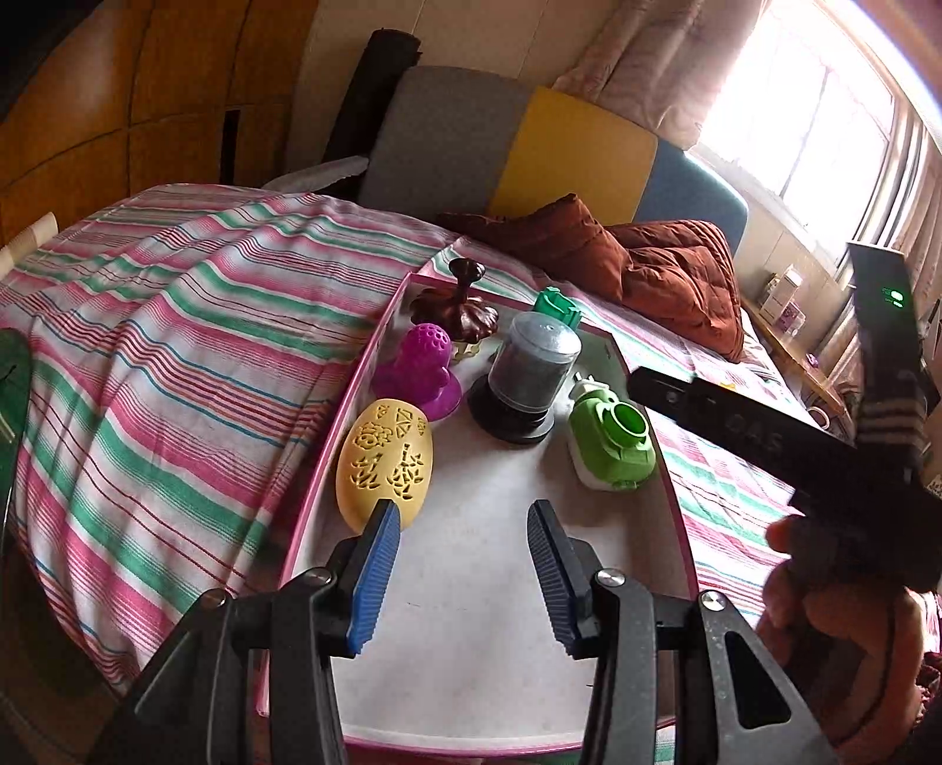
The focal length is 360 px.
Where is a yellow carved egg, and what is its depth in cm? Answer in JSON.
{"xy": [384, 461], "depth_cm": 15.2}
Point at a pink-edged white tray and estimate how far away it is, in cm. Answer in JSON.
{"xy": [463, 670], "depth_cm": 12.3}
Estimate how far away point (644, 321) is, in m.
0.45
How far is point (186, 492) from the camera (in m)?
0.14
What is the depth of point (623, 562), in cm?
17.7
